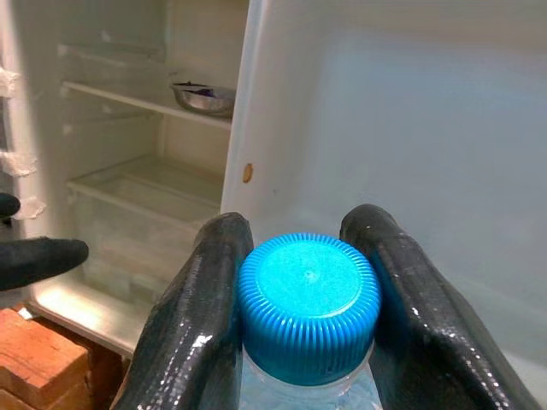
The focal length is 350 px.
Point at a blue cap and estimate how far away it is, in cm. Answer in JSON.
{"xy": [308, 289], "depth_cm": 6.8}
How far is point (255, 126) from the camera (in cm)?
25.0
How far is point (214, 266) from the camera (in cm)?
6.9
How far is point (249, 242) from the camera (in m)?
0.09
